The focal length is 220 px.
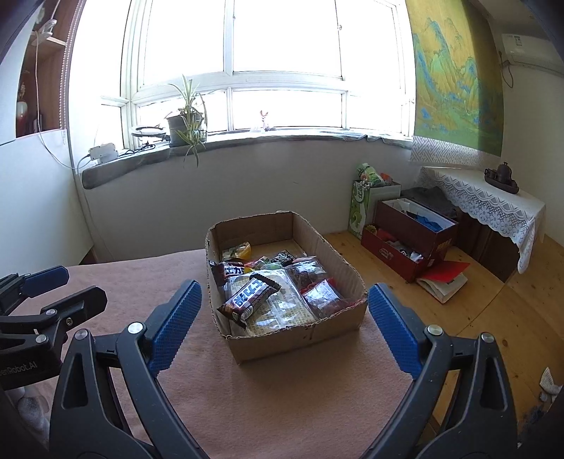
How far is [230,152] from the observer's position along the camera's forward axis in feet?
2.360

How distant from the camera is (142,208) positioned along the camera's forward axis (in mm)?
694

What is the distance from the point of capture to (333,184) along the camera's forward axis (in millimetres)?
884

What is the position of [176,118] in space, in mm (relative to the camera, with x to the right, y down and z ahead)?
(-373, -362, 629)

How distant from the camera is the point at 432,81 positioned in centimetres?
74.7

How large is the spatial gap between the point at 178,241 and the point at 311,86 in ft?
4.483

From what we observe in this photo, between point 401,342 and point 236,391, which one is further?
point 236,391

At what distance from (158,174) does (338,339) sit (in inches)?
29.24

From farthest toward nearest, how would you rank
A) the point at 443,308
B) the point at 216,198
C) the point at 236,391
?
the point at 216,198, the point at 443,308, the point at 236,391

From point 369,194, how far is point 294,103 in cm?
98.7

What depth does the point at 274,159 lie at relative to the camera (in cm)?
77.5

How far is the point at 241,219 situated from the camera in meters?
0.405

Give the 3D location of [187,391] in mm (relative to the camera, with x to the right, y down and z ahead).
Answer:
(-103, 181, 163)

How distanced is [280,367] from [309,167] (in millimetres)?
733

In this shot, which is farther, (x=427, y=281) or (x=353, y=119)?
(x=353, y=119)

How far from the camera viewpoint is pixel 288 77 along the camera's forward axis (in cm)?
129.9

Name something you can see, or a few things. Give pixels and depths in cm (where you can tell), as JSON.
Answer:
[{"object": "red cover", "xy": [444, 280], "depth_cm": 53.6}, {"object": "shallow cardboard box", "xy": [295, 342], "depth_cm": 20.3}, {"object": "lace-covered side table", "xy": [492, 202]}, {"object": "green bag", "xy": [362, 202], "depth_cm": 86.1}, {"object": "dark chocolate bar", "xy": [248, 298], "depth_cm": 22.1}, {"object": "red open box", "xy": [413, 239], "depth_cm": 66.8}]

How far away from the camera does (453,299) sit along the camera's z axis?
0.527m
